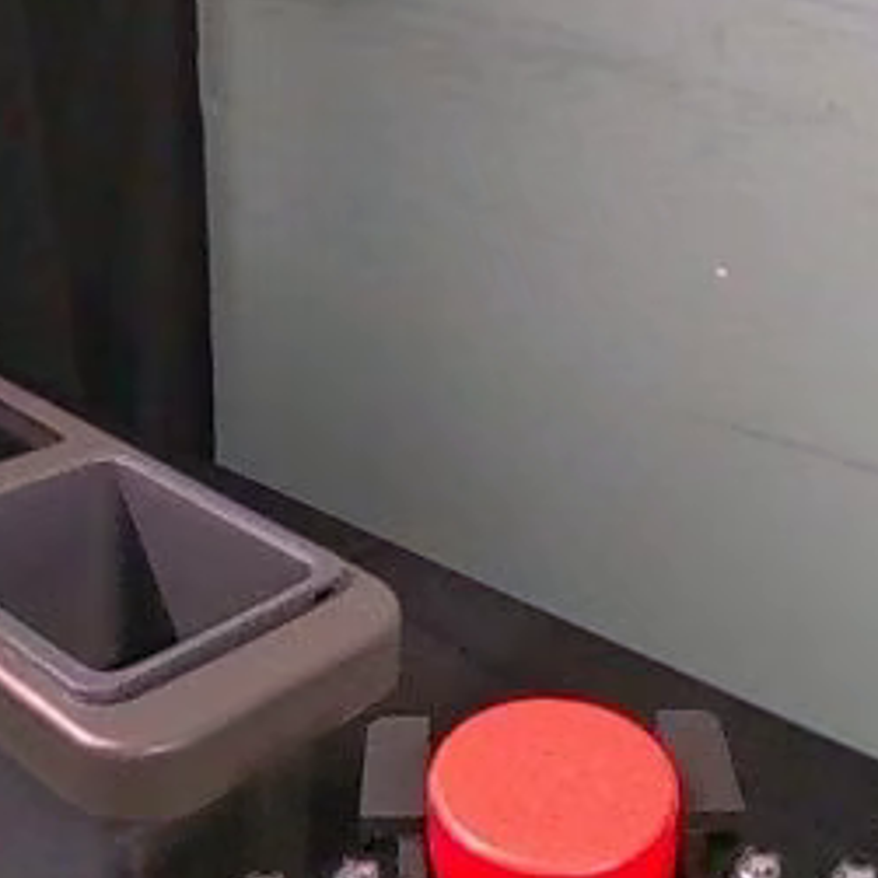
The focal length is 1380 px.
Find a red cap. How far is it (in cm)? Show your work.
Pixel: (547, 788)
Opposite edges: (432, 860), (676, 860)
Span in the image = 676 - 432 = 244 px
Real span ~ 2.3 cm
Distance from the camera = focal length * real span / span in the image = 1380 * 2.3 / 244 = 13.0 cm
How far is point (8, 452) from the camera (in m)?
0.288
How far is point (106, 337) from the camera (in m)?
1.009
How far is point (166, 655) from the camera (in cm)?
20.1
